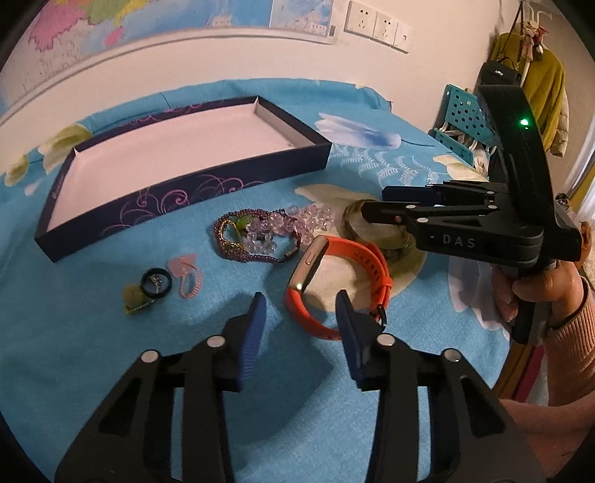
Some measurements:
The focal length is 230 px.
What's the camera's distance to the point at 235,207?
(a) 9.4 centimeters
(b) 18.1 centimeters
b
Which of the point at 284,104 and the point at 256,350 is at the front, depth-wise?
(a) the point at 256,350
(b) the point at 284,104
a
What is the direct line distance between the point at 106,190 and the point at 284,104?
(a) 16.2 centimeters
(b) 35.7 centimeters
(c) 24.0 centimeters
b
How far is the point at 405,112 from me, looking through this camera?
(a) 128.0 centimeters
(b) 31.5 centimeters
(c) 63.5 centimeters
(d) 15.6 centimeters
c
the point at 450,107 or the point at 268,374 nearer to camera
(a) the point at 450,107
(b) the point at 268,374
b
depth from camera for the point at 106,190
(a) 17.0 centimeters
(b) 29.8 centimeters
a
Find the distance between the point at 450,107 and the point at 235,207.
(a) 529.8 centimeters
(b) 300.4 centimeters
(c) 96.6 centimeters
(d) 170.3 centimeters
c
